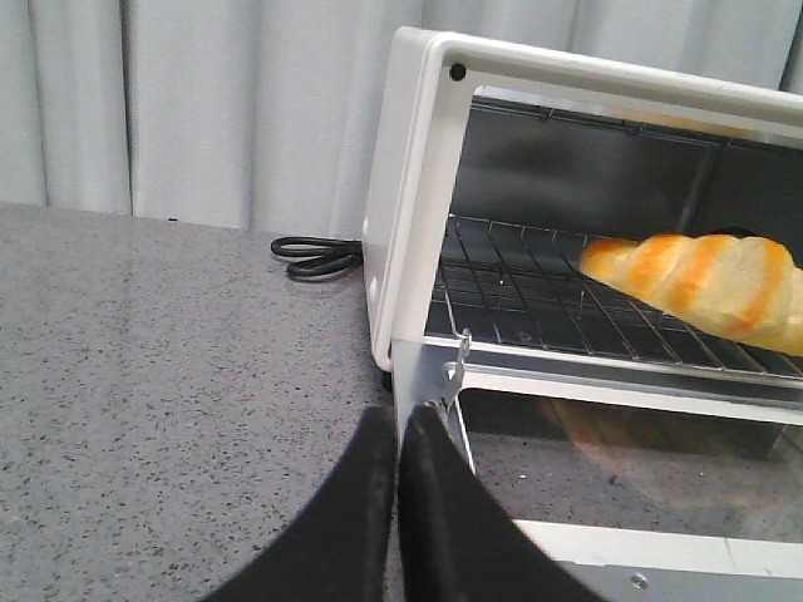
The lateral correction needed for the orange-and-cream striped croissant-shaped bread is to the right.
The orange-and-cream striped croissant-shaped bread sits thirty-three centimetres from the camera.
